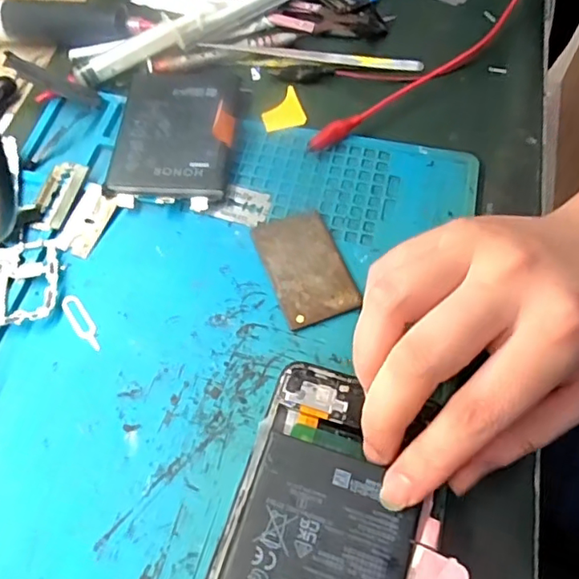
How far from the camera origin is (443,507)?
0.223 m

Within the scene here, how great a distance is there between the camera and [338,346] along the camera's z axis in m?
0.256

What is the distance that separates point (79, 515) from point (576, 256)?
0.217m

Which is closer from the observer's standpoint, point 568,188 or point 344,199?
point 344,199

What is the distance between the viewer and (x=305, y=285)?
270mm

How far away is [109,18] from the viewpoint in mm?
338

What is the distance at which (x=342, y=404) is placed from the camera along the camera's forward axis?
23.6cm

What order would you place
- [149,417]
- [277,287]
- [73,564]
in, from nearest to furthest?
[73,564] → [149,417] → [277,287]

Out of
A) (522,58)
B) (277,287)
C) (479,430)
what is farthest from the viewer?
(522,58)

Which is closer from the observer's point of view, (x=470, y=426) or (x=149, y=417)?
(x=470, y=426)

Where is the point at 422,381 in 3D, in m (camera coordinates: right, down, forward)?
(0.046, 0.032, 0.197)

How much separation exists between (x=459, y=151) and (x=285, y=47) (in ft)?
0.418

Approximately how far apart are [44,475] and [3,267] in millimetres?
104

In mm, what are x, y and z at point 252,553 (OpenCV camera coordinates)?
(-14, 98, 208)

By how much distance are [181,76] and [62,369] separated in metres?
0.184

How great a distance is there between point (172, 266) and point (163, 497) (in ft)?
0.360

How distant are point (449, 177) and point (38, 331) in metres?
0.221

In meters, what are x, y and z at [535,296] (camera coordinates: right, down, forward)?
(0.083, 0.002, 0.191)

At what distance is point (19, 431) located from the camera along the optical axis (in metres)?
0.242

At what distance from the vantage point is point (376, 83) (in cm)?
33.5

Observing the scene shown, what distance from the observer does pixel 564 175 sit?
3.612 feet

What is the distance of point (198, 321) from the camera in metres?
0.266

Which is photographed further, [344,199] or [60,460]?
[344,199]
